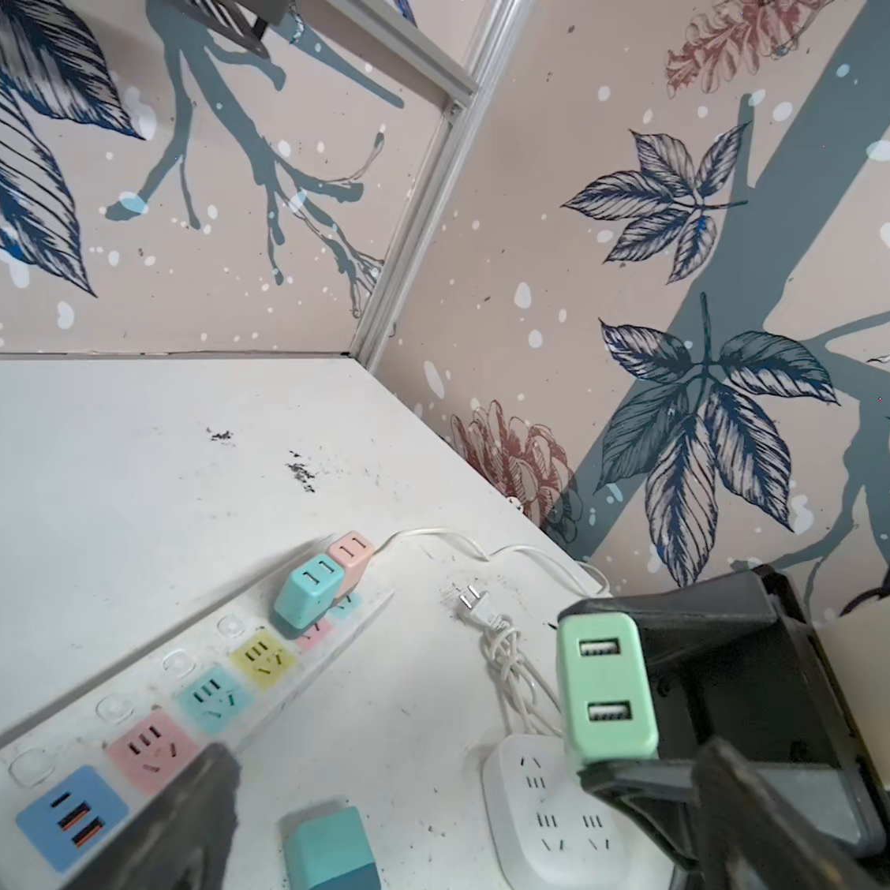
If the photo were cut along a vertical line running between the pink plug seen at column 352, row 550 and the white power strip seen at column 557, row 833, which piece would hold the white power strip, the right or left one?
[a] left [b] right
=> [b]
If someone named the wrong side of the white power strip for the teal plug seen at column 331, row 862 from the camera's view, which side would the error say: left or right?
[a] left [b] right
=> [b]
In top-left-origin pixel coordinates, would checking whether the y of the white power strip is below the y of the pink plug seen at column 352, row 550 numerically return true?
[a] no [b] yes
=> [a]
